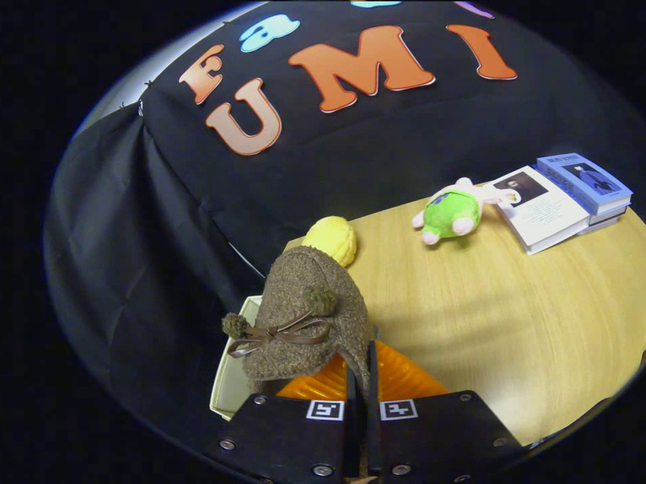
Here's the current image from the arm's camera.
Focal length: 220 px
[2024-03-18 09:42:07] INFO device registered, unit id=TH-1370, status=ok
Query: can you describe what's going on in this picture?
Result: a gripper with orange fingers is holding a brown fuzzy item over the edge of a light wooden table, with a pale bin underneath. there's also a yellow ball-like thing, a plush toy and some books on the table. behind it all is a black cloth with big colorful letters on it.
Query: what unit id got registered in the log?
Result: TH-1370
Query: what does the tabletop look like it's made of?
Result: light wood or wood laminate
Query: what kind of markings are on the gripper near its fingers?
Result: there are small black and white square tags, like fiducial markers.
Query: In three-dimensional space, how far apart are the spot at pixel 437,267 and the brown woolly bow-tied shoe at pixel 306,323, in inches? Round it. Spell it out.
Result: fifteen inches
